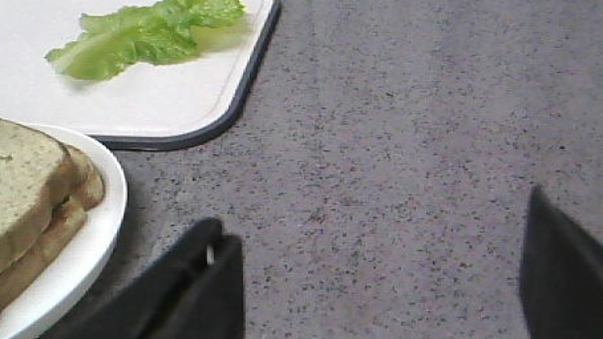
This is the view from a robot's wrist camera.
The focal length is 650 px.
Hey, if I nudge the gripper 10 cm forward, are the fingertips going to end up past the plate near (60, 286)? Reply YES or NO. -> NO
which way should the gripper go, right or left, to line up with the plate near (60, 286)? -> left
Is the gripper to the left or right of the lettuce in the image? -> right
